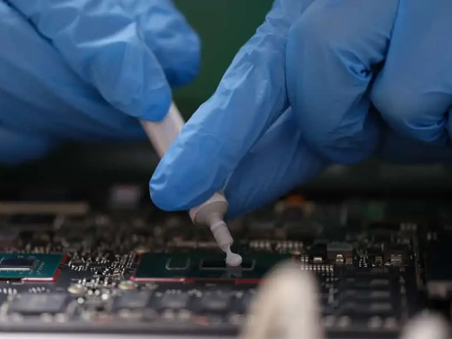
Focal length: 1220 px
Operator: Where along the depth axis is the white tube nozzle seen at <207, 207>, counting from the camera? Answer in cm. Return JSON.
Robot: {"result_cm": 34}
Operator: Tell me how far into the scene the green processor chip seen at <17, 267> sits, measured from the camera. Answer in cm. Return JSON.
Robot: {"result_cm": 34}
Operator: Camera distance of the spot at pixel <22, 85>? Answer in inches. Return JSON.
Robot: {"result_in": 15}
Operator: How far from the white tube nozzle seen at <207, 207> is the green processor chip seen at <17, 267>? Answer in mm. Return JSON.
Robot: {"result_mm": 55}
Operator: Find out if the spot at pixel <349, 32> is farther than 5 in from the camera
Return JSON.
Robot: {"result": true}
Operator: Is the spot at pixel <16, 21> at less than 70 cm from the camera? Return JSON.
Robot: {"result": true}
